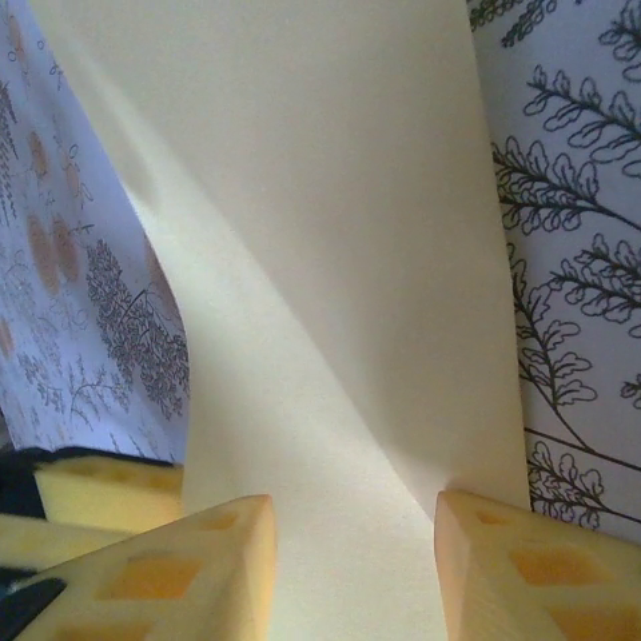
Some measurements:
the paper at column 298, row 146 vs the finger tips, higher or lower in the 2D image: higher
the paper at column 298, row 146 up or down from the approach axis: up
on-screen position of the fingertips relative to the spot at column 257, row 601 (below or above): above
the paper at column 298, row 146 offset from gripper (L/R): 0.4 in left
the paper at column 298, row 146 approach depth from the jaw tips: 1.2 in
